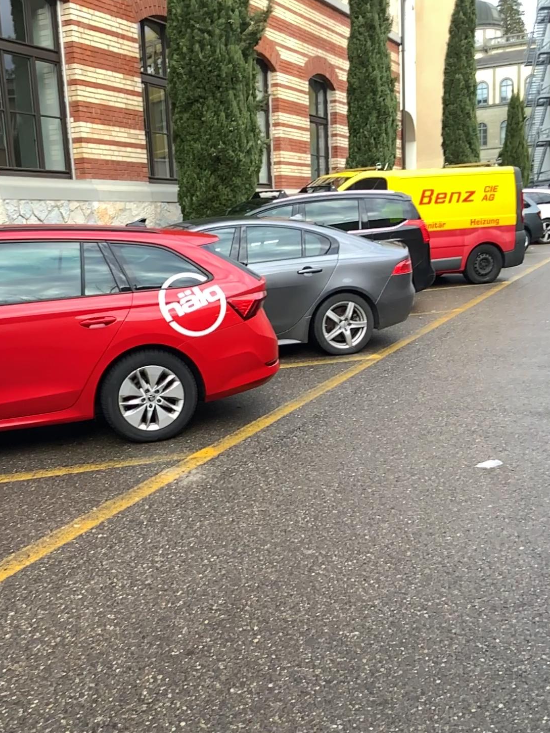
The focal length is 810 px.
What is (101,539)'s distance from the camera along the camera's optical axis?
149 inches

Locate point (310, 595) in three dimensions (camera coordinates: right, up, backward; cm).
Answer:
(14, -91, -318)

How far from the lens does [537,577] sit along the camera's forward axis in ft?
10.7

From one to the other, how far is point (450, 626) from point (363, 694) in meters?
0.54

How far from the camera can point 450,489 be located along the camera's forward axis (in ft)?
14.0

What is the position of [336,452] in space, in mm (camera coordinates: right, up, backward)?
(379, -529, -4961)

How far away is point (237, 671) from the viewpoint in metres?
2.67

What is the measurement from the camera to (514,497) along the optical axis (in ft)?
13.5

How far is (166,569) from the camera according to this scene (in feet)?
11.4

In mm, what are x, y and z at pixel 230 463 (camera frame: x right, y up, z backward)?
(-268, -585, -4827)

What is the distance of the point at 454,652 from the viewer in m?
2.75

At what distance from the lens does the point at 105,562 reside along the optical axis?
3.55 meters

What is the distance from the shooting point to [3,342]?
4.92m
